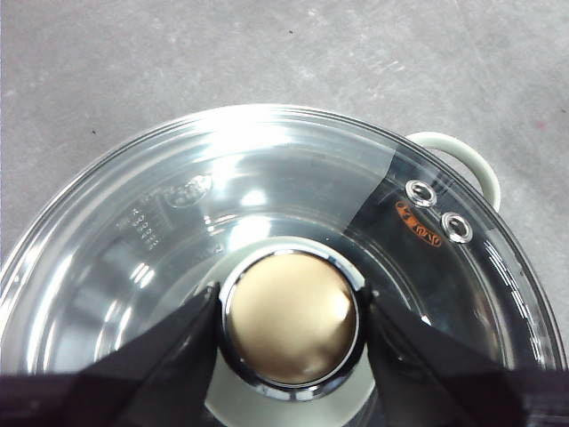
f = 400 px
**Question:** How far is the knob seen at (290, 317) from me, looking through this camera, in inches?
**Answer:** 4.8

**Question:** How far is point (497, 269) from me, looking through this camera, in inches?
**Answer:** 7.7

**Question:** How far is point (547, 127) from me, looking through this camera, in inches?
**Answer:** 16.3

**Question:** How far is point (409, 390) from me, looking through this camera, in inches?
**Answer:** 4.1

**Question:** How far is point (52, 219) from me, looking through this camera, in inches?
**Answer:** 7.2

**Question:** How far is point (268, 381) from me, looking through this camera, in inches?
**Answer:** 4.7

